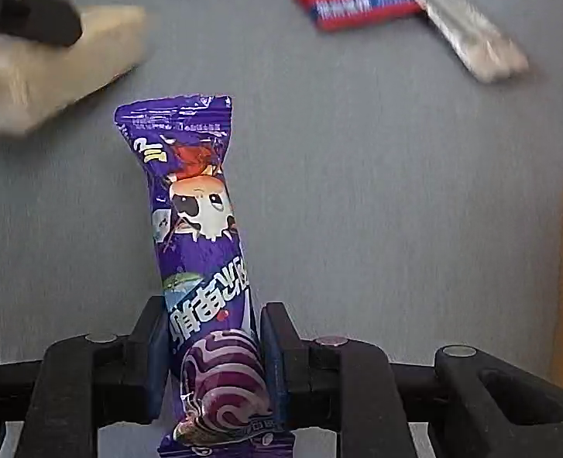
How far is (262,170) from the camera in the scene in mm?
238

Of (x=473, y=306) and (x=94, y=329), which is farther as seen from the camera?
(x=473, y=306)

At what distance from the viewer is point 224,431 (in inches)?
4.46

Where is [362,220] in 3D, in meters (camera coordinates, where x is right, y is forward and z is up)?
(0.032, 0.229, 0.003)

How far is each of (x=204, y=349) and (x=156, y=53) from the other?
0.191 m

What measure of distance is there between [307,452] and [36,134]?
0.174 m

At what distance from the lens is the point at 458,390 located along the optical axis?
8.4 cm

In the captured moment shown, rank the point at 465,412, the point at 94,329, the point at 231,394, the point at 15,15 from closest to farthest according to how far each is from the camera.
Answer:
1. the point at 465,412
2. the point at 231,394
3. the point at 15,15
4. the point at 94,329

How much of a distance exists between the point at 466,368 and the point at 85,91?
184 millimetres

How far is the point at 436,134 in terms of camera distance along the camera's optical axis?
0.261 meters

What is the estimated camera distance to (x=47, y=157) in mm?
228

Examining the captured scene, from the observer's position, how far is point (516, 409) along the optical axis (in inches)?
3.24

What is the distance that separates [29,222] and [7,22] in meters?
0.090

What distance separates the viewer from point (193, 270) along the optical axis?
5.50 inches

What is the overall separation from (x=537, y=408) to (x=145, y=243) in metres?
0.161

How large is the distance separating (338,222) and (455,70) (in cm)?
12.4

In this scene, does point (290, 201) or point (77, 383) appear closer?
point (77, 383)

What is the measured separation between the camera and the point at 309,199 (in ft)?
0.760

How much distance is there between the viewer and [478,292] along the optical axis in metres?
0.215

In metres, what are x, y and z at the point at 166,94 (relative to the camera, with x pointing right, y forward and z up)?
(-0.052, 0.257, 0.061)

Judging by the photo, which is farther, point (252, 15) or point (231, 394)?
point (252, 15)

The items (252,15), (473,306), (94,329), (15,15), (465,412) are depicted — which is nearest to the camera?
(465,412)

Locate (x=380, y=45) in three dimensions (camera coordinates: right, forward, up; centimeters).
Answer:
(5.4, 29.4, 9.6)
